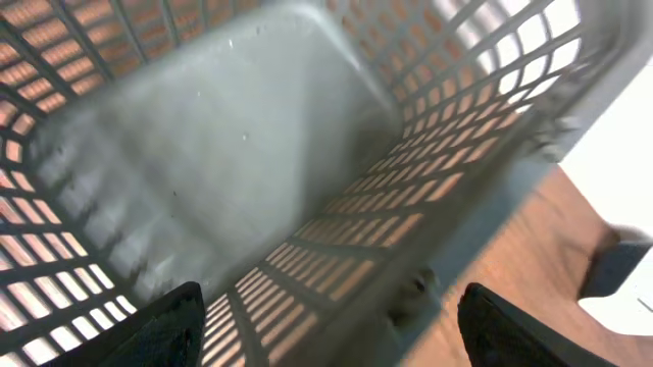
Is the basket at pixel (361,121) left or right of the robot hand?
Right.

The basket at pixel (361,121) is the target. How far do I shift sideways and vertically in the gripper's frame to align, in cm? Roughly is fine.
4 cm to the right, then 4 cm down.

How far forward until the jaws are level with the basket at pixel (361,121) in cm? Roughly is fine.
34 cm.

